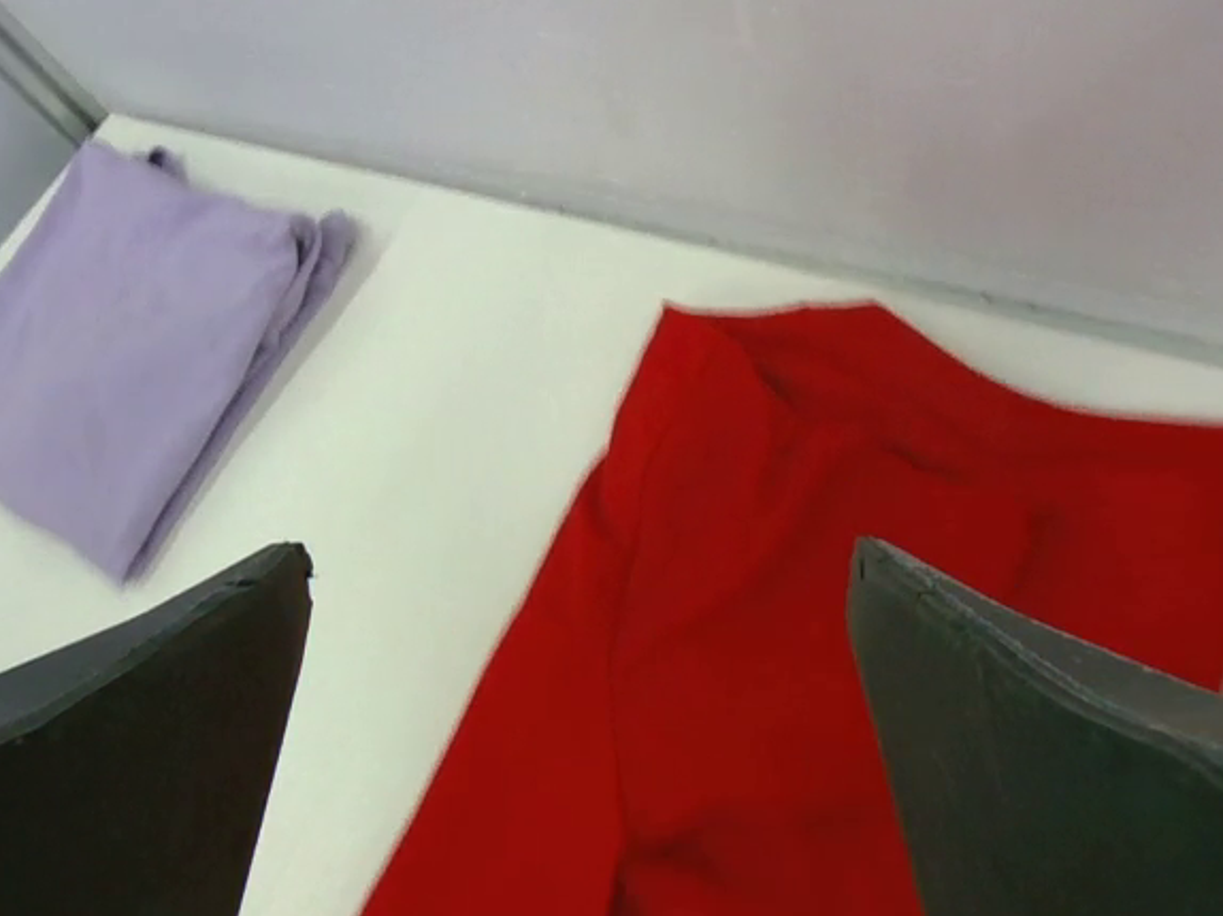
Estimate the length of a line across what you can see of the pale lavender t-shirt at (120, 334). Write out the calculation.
Physical size ≈ 20.9 cm
Opposite edges: (4, 507), (216, 193)
Apparent size = sqrt((216 - 4)^2 + (507 - 193)^2) = 379 px
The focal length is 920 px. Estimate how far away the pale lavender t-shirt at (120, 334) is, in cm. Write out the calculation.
Distance from the camera = focal length * physical size / apparent size = 920 * 20.9 / 379 = 50.7 cm
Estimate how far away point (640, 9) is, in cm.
33.7
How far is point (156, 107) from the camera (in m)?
0.629
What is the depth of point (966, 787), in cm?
10.4
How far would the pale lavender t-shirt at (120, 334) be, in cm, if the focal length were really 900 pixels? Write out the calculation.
Distance from the camera = focal length * physical size / apparent size = 900 * 20.9 / 379 = 49.6 cm
